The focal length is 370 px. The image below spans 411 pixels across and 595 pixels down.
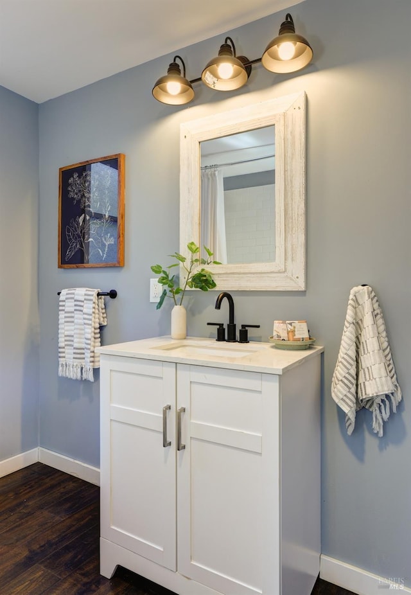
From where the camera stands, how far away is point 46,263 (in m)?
2.53

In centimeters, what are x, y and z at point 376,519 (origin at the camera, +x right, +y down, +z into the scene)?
(67, 87, 144)

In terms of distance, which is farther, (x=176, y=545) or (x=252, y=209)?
(x=252, y=209)

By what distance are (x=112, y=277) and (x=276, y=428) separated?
1.42 meters

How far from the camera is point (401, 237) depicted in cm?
140

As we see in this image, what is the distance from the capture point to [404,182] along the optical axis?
139 centimetres

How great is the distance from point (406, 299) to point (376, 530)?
0.91m

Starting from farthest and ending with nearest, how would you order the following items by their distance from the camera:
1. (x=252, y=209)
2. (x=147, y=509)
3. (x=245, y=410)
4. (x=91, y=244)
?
(x=91, y=244) → (x=252, y=209) → (x=147, y=509) → (x=245, y=410)

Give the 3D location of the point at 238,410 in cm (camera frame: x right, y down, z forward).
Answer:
(11, 37, 121)

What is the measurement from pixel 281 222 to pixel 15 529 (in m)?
1.95

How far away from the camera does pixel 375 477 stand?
1.45 metres

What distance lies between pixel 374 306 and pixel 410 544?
904mm

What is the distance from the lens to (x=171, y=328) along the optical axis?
1.93 m

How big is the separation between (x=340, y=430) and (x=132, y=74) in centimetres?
216

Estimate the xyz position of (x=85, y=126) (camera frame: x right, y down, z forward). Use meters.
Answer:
(-0.76, -1.08, 2.32)

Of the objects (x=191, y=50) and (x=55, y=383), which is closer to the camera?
(x=191, y=50)

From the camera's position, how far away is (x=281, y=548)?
1.15 meters

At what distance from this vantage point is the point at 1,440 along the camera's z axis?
2324mm

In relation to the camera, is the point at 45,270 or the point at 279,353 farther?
the point at 45,270

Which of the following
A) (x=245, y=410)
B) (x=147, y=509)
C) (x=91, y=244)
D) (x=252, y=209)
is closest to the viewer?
(x=245, y=410)

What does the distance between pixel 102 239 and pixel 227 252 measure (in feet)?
2.83

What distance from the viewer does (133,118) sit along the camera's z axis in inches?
82.9

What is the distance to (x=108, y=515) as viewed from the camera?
1.53 meters
